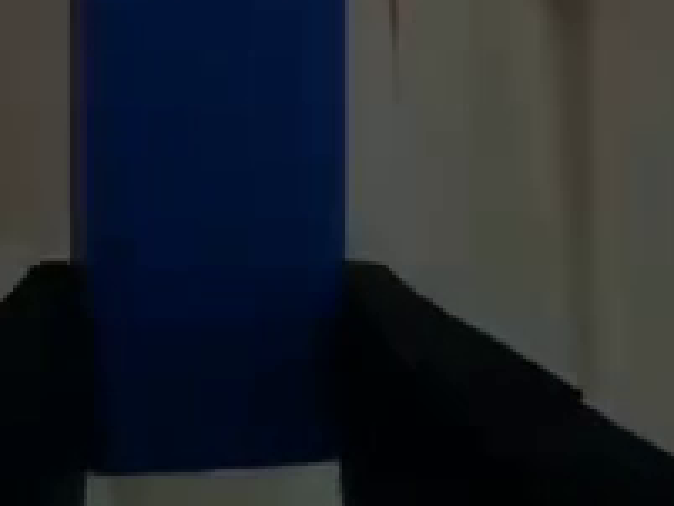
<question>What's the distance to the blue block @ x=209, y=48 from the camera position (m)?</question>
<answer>0.090 m</answer>
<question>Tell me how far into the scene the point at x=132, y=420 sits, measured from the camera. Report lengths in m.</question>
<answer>0.093 m</answer>
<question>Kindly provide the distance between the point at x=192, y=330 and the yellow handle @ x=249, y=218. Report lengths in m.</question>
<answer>Not in this picture</answer>
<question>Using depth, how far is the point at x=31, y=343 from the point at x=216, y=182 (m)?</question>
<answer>0.021 m</answer>
